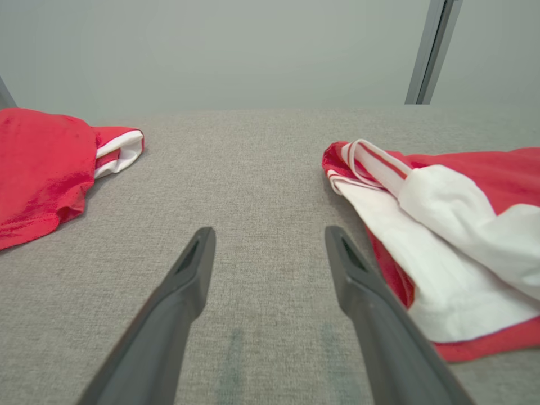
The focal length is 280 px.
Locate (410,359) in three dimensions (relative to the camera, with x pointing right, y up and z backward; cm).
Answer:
(3.0, -3.3, -5.6)

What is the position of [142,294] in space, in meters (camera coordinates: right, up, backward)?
(-0.077, -0.055, -0.164)

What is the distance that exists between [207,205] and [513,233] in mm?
191

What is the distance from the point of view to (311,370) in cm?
12.8

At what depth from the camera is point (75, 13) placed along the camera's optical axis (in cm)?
57.1

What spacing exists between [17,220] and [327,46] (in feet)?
2.020

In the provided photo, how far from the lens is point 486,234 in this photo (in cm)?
13.1

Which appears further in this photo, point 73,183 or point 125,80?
point 125,80

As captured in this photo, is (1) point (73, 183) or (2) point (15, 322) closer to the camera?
(2) point (15, 322)

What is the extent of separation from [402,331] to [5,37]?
90.5 centimetres

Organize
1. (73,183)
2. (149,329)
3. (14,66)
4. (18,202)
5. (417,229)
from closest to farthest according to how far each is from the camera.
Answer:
(149,329) < (417,229) < (18,202) < (73,183) < (14,66)

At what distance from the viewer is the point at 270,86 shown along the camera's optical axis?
65.4cm

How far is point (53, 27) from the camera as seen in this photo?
0.586m

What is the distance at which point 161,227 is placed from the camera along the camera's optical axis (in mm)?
204

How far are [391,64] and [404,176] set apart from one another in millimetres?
567

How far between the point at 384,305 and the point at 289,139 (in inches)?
9.85

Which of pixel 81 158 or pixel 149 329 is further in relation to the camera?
pixel 81 158

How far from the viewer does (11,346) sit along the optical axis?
0.147 metres

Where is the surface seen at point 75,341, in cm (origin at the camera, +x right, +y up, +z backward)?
(-10.6, -7.6, -14.6)

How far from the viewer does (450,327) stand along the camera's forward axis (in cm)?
11.6

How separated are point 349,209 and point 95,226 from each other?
19.3 cm

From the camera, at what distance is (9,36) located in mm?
597

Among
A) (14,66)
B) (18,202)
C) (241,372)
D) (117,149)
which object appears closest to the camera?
(241,372)
